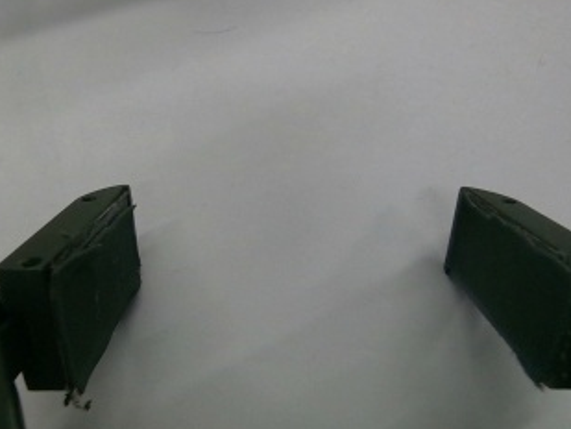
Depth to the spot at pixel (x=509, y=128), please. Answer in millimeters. 131 millimetres
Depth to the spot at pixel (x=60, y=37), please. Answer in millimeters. 139 millimetres
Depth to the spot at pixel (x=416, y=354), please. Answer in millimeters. 98 millimetres
